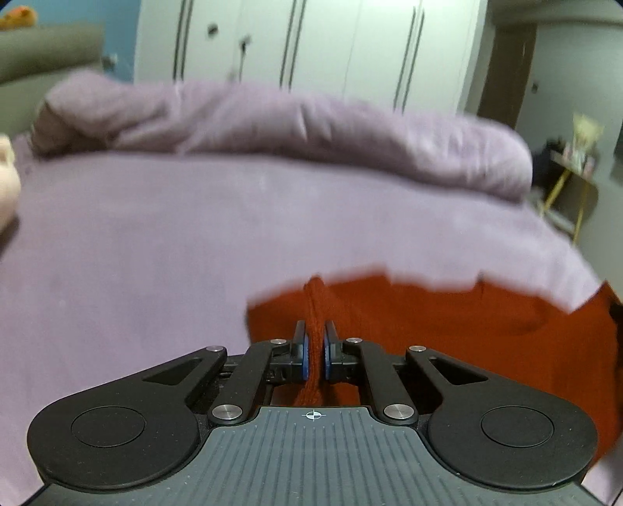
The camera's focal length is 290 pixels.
Relative to the camera, is the red knitted garment at (448,323) farther off than point (205,232)? True or false?
False.
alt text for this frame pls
A black and grey robot gripper holds a rust-colored knit garment over a bed with lilac bedding.
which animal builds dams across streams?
Beavers build dams out of branches and mud.
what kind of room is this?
It looks like a bedroom, with the camera looking across a bed.
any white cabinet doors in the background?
Yes, along the back wall.
